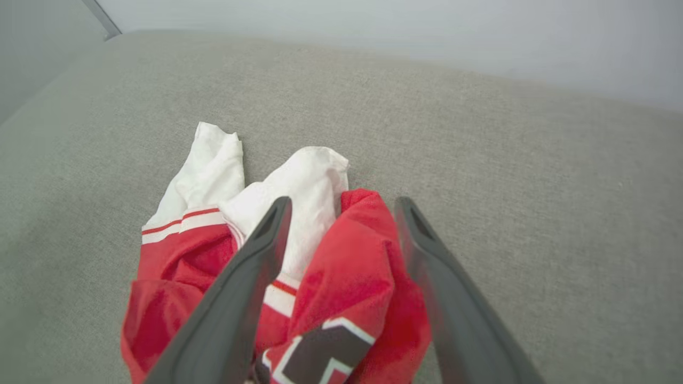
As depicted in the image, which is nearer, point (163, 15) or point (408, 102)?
point (408, 102)

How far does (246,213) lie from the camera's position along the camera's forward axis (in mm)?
171

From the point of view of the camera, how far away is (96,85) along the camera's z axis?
0.39 m

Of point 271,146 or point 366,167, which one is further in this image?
point 271,146

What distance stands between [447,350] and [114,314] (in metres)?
0.27

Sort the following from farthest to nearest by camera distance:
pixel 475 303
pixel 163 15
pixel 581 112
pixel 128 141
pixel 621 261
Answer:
pixel 163 15 > pixel 128 141 > pixel 581 112 > pixel 621 261 > pixel 475 303

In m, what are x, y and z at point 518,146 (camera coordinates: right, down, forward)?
(0.167, -0.040, 0.241)

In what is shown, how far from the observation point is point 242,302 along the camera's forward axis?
0.07m

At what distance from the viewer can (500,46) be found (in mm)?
404

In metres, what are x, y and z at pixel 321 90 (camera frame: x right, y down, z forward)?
(-0.022, -0.117, 0.309)

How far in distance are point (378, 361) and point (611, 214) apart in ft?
0.73

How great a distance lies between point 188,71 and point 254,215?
319 mm

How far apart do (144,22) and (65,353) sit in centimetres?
85.1

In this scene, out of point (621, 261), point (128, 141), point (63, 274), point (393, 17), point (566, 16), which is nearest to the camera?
point (621, 261)

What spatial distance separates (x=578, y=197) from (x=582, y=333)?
10.7cm

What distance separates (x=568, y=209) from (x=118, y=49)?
0.69 m

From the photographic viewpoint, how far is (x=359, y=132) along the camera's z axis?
0.27 m

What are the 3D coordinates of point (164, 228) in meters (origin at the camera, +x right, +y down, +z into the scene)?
(-0.146, 0.032, 0.213)

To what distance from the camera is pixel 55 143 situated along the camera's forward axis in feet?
1.06

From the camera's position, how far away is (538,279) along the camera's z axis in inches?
7.10

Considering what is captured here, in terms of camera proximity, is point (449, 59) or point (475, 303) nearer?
point (475, 303)

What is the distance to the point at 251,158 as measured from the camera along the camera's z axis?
262mm

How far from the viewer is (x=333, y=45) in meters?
0.52
